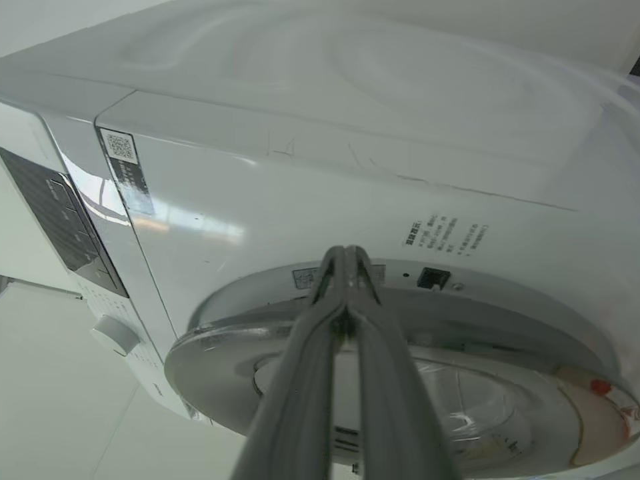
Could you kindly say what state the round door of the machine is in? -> It is open.
closer one? the spot at (264, 302) / the knob at pixel (113, 334) -> The spot at (264, 302)
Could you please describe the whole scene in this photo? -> The view shows a white front-loading washing machine, tilted in the frame, with its round door swung away from the body. A dark display and a round dial are on the machine's front, and a few labels and scratches mark its white surface. The gripper's grey fingers reach in from the bottom of the image.
Guess how far the control panel at pixel (59, 214) is from the lens. -> 27.4 centimetres
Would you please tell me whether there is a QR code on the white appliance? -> Yes, there is.
Which is closer: the spot at (54, 233), the spot at (520, 337)? -> The spot at (520, 337)
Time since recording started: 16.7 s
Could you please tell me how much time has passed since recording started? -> 16.7 s
What depth does the camera see the spot at (201, 343) at? -> 26.3 centimetres
